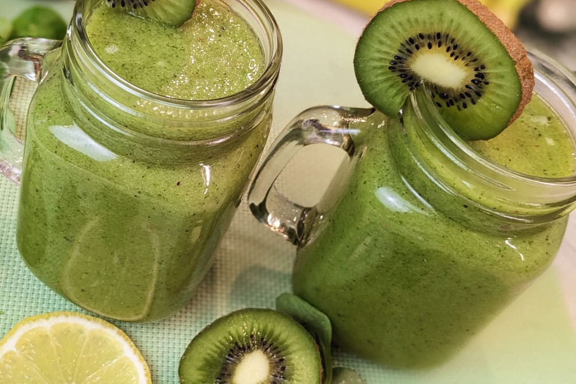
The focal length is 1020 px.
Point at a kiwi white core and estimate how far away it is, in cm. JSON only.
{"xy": [440, 70], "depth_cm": 32.4}
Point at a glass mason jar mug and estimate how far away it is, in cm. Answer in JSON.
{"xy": [122, 165], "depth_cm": 32.3}
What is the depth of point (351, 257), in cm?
35.5
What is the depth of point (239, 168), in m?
0.33
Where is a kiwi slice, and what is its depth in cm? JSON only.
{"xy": [445, 61], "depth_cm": 32.0}
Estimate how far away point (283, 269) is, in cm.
41.3
